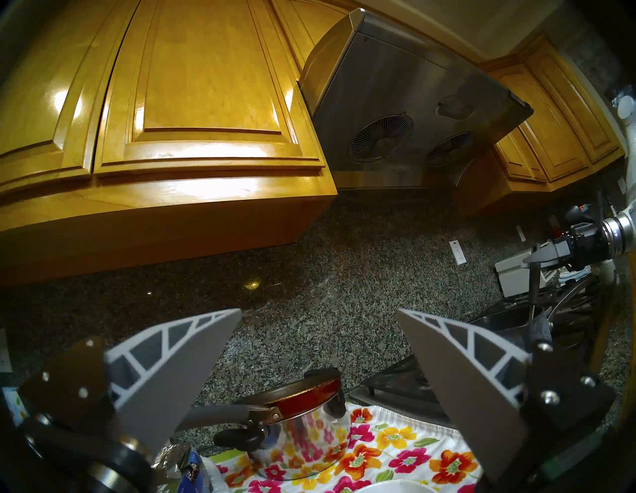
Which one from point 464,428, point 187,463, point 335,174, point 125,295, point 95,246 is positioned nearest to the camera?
point 464,428

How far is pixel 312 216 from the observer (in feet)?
1.917

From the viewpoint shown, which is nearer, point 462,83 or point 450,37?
point 462,83

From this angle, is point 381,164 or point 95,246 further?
point 381,164

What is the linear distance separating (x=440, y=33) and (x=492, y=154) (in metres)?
0.897

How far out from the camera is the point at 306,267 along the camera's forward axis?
28.71 inches

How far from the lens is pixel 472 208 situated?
110.5cm

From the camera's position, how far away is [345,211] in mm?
864

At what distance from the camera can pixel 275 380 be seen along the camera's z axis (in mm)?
587

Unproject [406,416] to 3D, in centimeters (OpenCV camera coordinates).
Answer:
(16.0, 30.4, 39.7)

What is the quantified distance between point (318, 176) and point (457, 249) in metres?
0.865

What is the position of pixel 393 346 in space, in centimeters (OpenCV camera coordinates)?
(24.5, 31.8, 75.9)

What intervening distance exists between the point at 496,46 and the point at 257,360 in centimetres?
235.3

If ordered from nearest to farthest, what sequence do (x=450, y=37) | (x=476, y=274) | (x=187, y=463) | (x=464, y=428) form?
(x=464, y=428), (x=187, y=463), (x=476, y=274), (x=450, y=37)

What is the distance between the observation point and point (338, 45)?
433 millimetres

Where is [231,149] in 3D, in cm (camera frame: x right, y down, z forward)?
(-15.5, -17.6, 41.9)

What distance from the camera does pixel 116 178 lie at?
0.336 metres

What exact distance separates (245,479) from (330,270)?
21.95 inches

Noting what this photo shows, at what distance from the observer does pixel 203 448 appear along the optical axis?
467mm

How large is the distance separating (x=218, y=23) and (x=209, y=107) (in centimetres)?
34.6

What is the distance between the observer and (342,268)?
0.782 m

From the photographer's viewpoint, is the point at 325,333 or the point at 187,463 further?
the point at 325,333

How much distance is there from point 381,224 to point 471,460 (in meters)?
0.772
